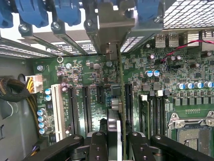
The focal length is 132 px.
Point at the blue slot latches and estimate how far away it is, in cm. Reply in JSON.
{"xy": [66, 13], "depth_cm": 6.9}
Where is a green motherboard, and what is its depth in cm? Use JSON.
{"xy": [83, 77], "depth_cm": 19.1}
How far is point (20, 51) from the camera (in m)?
0.126
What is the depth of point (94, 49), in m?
0.150
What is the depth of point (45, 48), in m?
0.128
